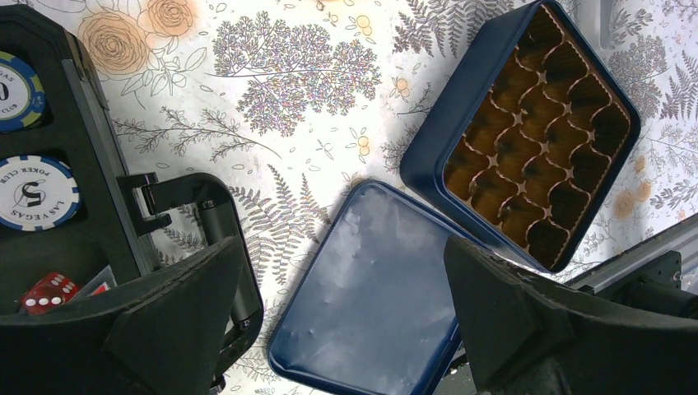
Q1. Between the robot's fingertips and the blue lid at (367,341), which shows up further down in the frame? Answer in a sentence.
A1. The blue lid at (367,341) is further down in the frame.

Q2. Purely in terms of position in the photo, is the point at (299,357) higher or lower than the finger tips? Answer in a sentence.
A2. The point at (299,357) is lower in the photo.

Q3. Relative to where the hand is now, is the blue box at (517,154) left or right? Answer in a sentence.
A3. The side of the gripper that the blue box at (517,154) is on is the right.

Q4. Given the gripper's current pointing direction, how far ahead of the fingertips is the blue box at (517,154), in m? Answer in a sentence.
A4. The forward offset of the blue box at (517,154) from the gripper's fingertips along the gripper's axis is 0.165 m.

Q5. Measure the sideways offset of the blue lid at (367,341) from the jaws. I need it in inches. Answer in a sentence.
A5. The lateral offset of the blue lid at (367,341) from the gripper fingertips is 0.7 in to the right.

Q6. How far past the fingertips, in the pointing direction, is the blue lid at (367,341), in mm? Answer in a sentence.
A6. The forward distance from the fingertips along the approach axis to the blue lid at (367,341) is 32 mm.

